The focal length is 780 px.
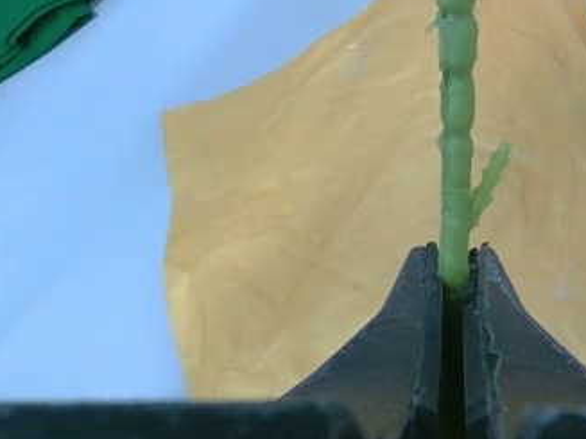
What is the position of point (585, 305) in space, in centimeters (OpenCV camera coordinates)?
(13.8, 4.2, 35.2)

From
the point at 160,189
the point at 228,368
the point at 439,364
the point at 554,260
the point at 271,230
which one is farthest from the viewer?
the point at 160,189

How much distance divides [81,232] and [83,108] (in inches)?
4.16

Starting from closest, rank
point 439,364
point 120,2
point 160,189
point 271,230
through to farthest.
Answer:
point 439,364, point 271,230, point 160,189, point 120,2

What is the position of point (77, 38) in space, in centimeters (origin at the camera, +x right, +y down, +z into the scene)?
(-15.6, -13.7, 62.1)

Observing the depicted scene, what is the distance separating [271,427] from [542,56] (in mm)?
436

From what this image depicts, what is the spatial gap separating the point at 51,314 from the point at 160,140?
124 mm

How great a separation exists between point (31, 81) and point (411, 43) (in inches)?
11.89

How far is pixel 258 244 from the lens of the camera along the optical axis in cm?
44.2

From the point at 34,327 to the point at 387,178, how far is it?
0.224 meters

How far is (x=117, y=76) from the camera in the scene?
582 millimetres

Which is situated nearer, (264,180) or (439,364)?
(439,364)

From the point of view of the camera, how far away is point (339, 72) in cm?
48.1

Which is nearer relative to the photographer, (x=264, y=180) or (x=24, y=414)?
(x=24, y=414)

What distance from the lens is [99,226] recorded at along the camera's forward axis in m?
0.513

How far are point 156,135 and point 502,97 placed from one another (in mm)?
232

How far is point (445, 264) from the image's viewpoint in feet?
0.407

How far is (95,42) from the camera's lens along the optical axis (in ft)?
2.004

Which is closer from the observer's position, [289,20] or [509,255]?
[509,255]

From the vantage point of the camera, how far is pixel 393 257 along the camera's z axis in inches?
15.76

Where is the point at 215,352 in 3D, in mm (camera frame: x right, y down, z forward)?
(-36, 67, 417)

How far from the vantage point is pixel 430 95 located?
43.7cm

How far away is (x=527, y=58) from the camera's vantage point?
1.424ft
